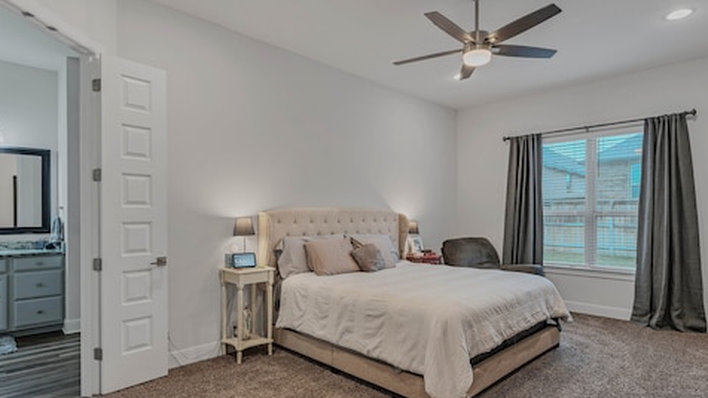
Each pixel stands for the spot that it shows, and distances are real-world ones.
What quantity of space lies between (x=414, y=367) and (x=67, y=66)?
4393 millimetres

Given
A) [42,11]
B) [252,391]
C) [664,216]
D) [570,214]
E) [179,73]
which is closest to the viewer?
[42,11]

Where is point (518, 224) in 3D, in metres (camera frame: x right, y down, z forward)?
(2.23, 0.36, 5.57)

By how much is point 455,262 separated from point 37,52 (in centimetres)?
520

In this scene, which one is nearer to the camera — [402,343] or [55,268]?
[402,343]

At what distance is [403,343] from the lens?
2.68 meters

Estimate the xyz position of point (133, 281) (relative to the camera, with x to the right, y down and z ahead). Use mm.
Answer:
(-1592, 601, 3031)

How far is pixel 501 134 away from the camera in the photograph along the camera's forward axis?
19.6 feet

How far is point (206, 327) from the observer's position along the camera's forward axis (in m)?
3.59

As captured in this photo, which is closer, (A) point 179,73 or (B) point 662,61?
(A) point 179,73

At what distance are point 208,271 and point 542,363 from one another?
2.95m

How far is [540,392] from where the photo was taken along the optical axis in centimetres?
285

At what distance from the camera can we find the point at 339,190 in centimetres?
486

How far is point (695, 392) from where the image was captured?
2.82 m

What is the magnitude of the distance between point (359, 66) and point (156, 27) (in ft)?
6.87

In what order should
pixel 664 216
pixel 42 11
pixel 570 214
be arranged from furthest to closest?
pixel 570 214 > pixel 664 216 > pixel 42 11

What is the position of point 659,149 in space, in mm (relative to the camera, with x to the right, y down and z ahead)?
(3342, -539, 4493)

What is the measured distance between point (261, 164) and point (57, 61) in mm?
2810

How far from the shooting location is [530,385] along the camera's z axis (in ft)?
9.74

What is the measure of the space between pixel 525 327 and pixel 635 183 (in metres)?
2.84

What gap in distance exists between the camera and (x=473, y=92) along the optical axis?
18.5ft

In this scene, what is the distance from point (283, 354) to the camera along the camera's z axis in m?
3.70
